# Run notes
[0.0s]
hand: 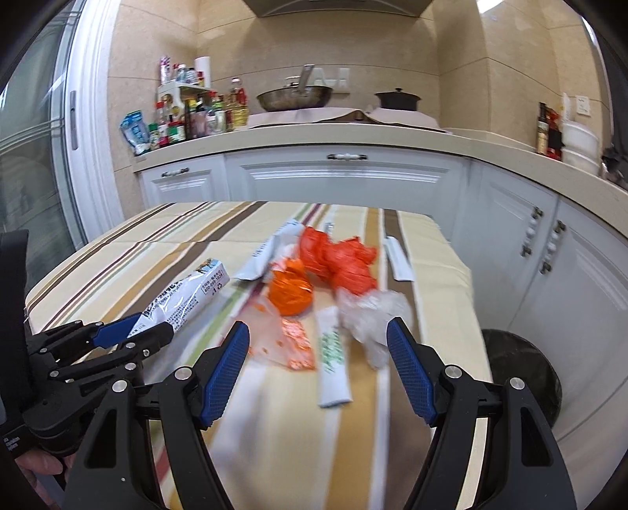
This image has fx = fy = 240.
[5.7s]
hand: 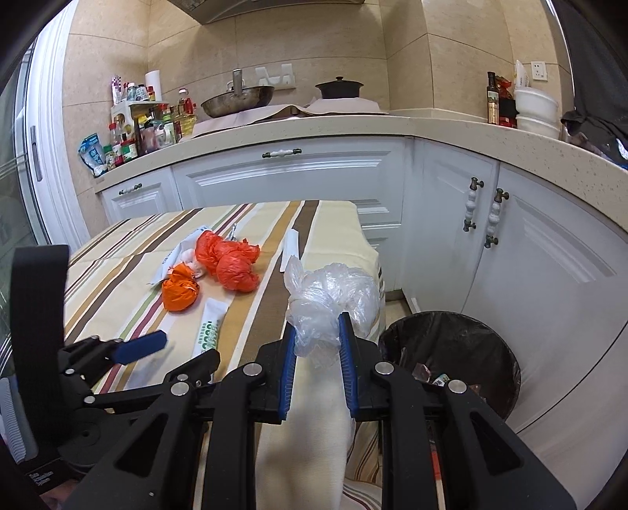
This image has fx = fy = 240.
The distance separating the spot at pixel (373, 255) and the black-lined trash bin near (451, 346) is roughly 282 mm.
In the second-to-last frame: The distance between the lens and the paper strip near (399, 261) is 278 mm.
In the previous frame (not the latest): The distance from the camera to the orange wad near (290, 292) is 199 mm.
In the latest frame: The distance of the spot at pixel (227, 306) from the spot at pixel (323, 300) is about 142 mm.
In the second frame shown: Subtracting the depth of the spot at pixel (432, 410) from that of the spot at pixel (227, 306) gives 169 mm.
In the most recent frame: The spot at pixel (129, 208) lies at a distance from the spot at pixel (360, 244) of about 895 mm.
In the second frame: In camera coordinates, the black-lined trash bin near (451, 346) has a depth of 407 mm.
